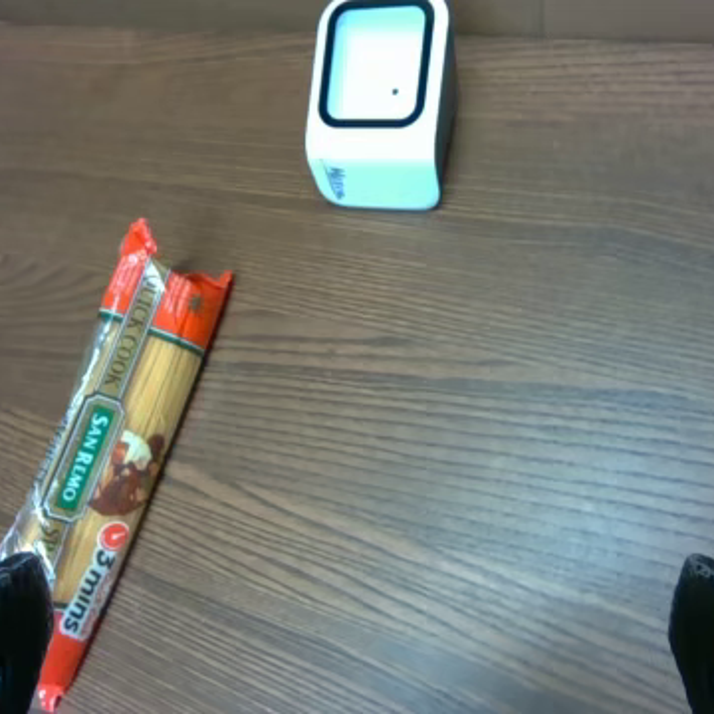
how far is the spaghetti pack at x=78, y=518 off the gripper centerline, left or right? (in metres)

For the spaghetti pack at x=78, y=518: 0.176 metres to the left.

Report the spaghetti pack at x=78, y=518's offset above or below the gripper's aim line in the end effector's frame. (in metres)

The gripper's vertical error to the spaghetti pack at x=78, y=518, expressed in its own frame, is 0.188 metres down.

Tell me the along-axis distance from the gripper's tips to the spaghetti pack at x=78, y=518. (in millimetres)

248 millimetres along the approach axis.

